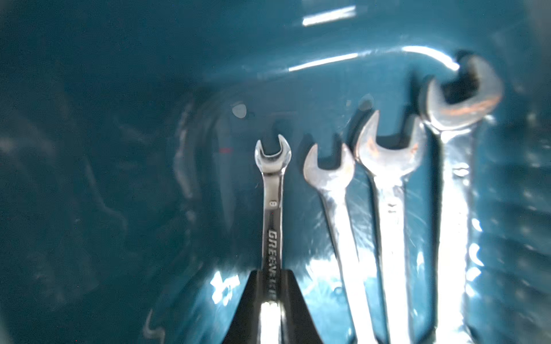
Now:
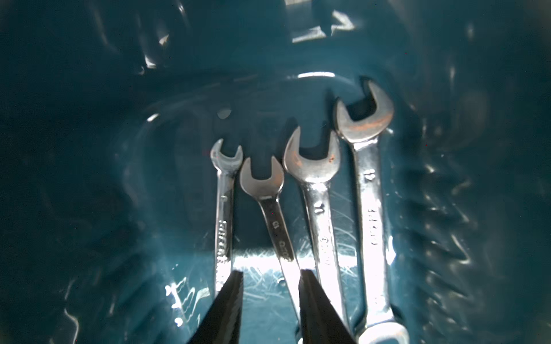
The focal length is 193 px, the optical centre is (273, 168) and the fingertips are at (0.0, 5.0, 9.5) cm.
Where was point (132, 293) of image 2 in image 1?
[181, 290]
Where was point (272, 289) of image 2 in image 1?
[325, 295]
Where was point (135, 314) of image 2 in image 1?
[183, 314]
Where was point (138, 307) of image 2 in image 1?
[185, 306]
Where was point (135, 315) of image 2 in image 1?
[182, 315]
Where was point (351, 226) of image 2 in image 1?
[423, 229]
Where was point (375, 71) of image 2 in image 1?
[478, 45]
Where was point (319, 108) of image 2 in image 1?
[400, 90]
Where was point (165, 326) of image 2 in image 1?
[209, 325]
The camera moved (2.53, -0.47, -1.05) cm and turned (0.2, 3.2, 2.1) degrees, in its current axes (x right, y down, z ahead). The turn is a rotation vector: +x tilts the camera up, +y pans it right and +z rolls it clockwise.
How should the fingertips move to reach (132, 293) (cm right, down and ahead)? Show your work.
Same point in image 1: (181, 290)
Lens distortion: small
With the camera's turn undone = (181, 290) rotated by (-0.2, -3.2, -2.1) degrees = (172, 298)
Shift in x = 172 − 132 = 40 px
Pixels from centre = 172 − 273 = -101 px
Depth = (focal length × move right − pixels from centre × move ahead) / shift = (193 × 2.53 − (-101) × (-1.05)) / 40 = (488.29 − 106.05) / 40 = 382.24 / 40 = 9.6 cm
Right of the camera ≈ -7.0 cm
Down from the camera ≈ 5.8 cm
Offset = (right, down, depth) − fingertips = (-7.0, 5.8, 9.6) − (0.0, 5.0, 9.5) = (-7.0, 0.8, 0.1) cm
Between the fingers? no
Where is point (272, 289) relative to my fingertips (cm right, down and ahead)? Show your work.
Same point in image 1: (325, 295)
Lens distortion: small
With the camera's turn undone = (325, 295) rotated by (-0.2, -3.2, -2.1) degrees = (318, 292)
Shift in x = 318 − 272 = 46 px
Pixels from centre = 318 − 273 = 45 px
Depth = (focal length × move right − pixels from centre × move ahead) / shift = (193 × 2.53 − 45 × (-1.05)) / 46 = (488.29 − (-47.25)) / 46 = 535.54 / 46 = 11.6 cm
Right of the camera ≈ -0.1 cm
Down from the camera ≈ 6.8 cm
Offset = (right, down, depth) − fingertips = (-0.1, 6.8, 11.6) − (0.0, 5.0, 9.5) = (-0.1, 1.8, 2.1) cm
Between the fingers? no
